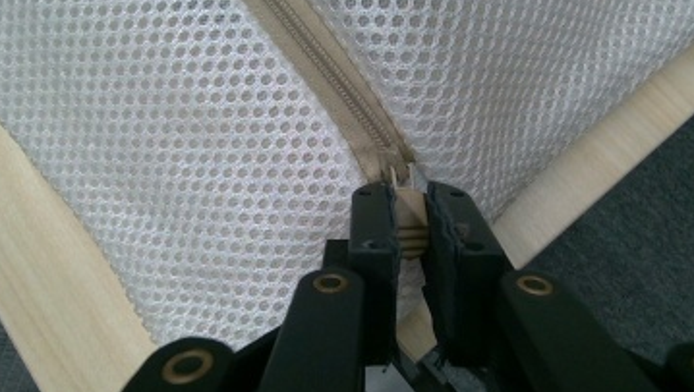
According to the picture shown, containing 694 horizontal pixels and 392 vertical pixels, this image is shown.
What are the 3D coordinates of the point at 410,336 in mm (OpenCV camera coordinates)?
(18, 40, 120)

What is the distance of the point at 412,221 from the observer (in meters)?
0.097

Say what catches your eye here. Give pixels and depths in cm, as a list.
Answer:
- zipper (329, 60): 11.4 cm

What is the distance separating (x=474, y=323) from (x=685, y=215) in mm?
836

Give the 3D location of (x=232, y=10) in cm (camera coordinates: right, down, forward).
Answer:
(-3.0, -4.8, 10.9)

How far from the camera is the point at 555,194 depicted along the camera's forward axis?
0.137 meters

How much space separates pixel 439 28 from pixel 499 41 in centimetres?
2.1

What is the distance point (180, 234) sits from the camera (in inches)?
5.20

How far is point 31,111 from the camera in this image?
137 mm

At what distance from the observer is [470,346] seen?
7.5 cm

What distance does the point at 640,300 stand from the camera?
681 millimetres

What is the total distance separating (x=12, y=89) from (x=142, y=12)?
52 millimetres

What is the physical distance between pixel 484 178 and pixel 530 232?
0.032 meters

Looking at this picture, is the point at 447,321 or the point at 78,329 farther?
the point at 78,329

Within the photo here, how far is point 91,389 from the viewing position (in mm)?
136

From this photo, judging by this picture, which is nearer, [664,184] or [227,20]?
[227,20]

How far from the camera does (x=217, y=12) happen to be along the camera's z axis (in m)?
0.119

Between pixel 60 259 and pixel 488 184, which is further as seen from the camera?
pixel 60 259
